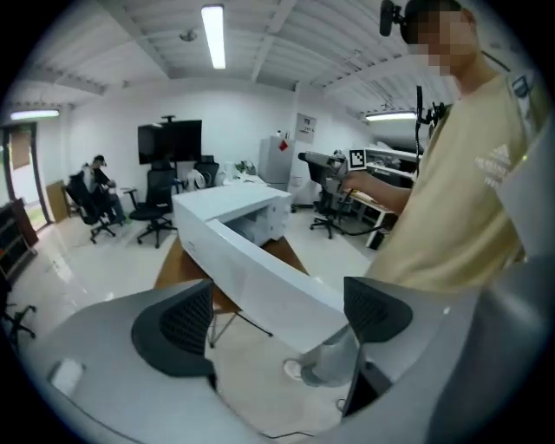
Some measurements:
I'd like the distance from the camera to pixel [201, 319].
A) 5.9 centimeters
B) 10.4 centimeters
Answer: A
